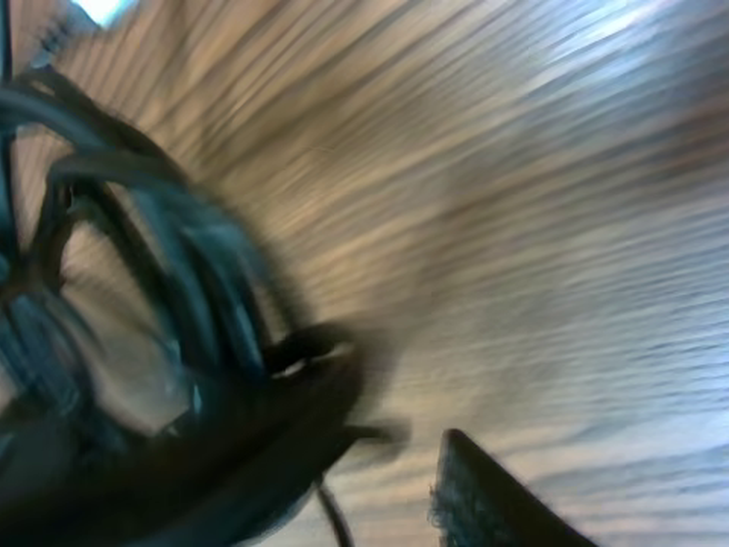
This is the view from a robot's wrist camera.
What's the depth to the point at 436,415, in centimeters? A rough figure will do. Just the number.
17
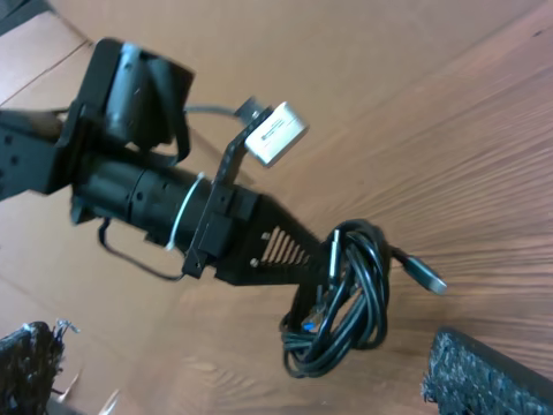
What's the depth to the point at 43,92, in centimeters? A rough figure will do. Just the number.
98
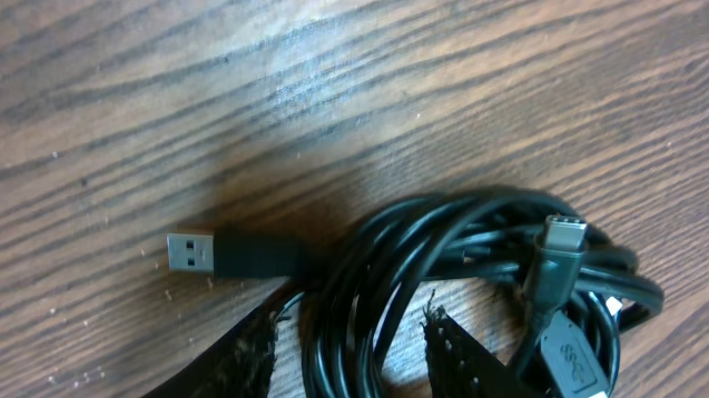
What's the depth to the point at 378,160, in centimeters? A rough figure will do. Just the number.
12
